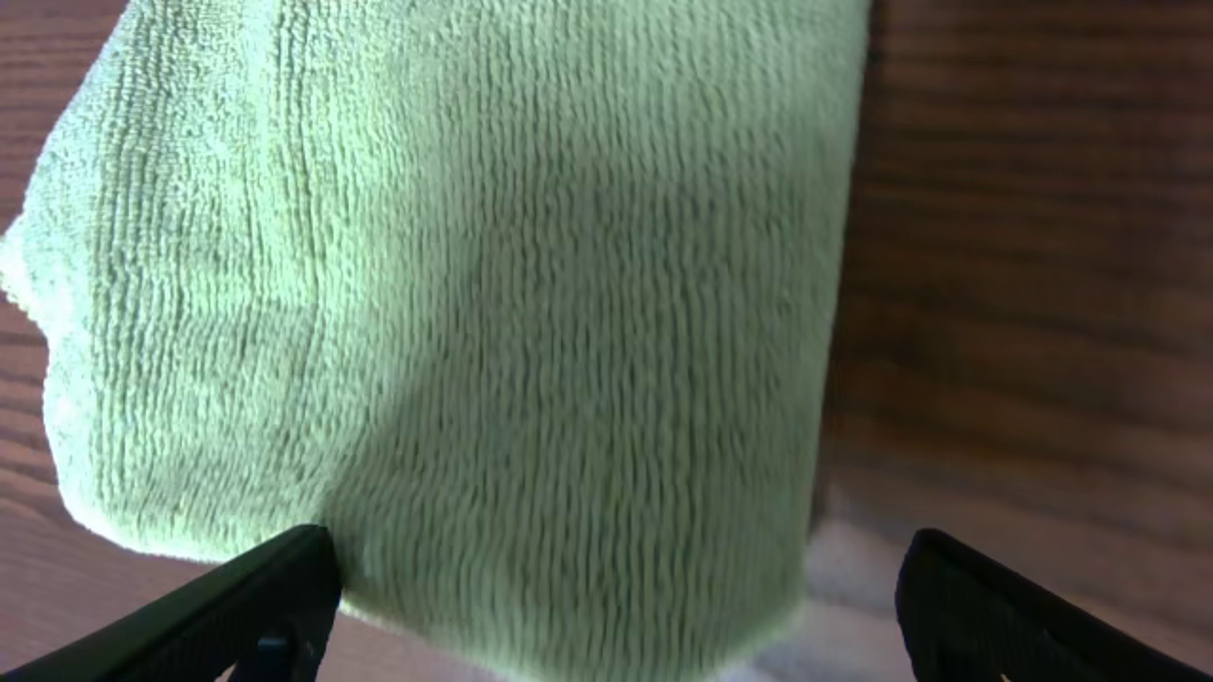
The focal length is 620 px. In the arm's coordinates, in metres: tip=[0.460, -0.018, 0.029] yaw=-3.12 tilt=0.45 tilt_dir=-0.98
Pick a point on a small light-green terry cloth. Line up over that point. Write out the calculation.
Small light-green terry cloth: pixel (474, 285)
Where the gripper would land: (605, 559)
Gap right in the picture ≈ -0.022 m
Gap up in the picture ≈ 0.042 m
Picture right, in the arm's axes = (cos(yaw), sin(yaw)) = (cos(-3.12), sin(-3.12)) = (-1.000, -0.022)
Picture up, in the arm's axes = (-sin(yaw), cos(yaw)) = (0.022, -1.000)
Move = gap right × picture right + gap up × picture up = -0.022 × (-1.000, -0.022) + 0.042 × (0.022, -1.000) = (0.023, -0.042) m
Goal = tip + move = (0.460, -0.018) + (0.023, -0.042) = (0.483, -0.060) m
Distance to move = √(0.023² + (-0.042)²) = 0.048 m
Lined up before moving (within 0.02 m)? 0.048 ≥ 0.02, so no
